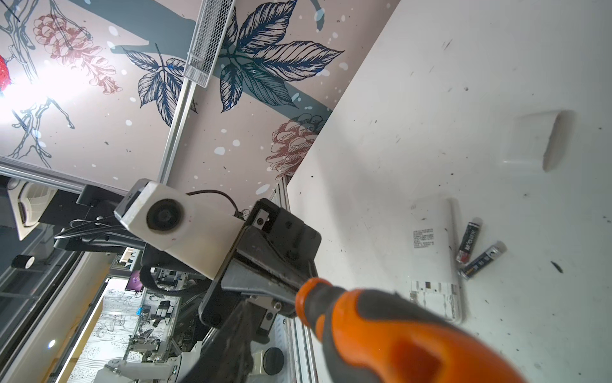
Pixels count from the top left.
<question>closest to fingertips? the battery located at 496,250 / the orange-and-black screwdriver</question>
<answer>The orange-and-black screwdriver.</answer>
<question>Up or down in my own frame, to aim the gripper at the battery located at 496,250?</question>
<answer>Down.</answer>
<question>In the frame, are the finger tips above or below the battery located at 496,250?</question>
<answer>Below.</answer>
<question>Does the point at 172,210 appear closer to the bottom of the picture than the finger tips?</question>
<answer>No.</answer>
